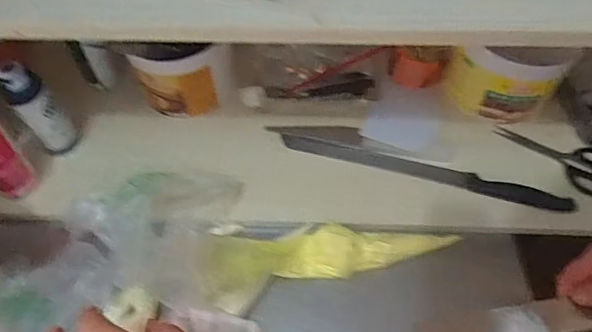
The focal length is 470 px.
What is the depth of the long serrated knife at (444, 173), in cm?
60.7
